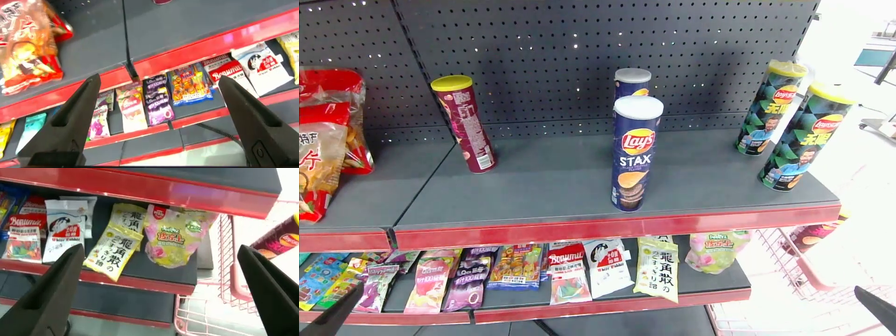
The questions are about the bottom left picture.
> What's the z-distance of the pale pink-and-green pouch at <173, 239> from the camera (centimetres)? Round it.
~58 centimetres
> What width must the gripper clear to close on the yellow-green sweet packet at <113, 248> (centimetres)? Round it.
~12 centimetres
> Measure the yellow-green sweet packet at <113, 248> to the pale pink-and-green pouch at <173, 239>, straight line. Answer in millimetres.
~207 millimetres
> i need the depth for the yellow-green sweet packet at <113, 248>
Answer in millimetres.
~670 millimetres
